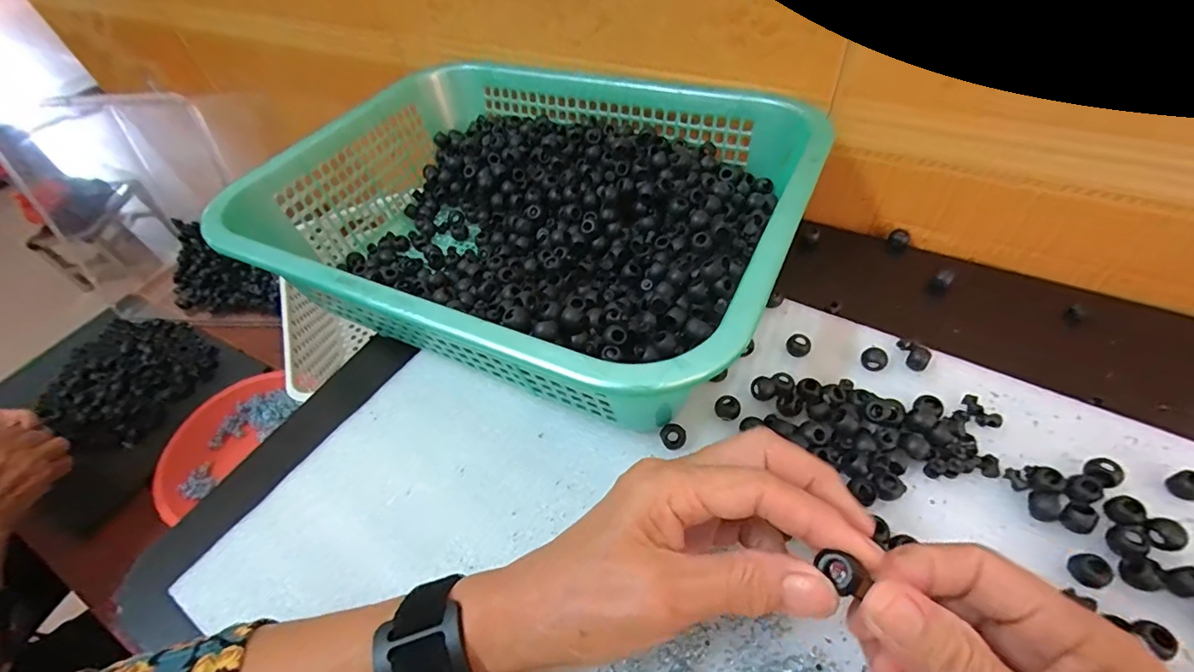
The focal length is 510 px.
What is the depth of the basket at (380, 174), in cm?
39.1
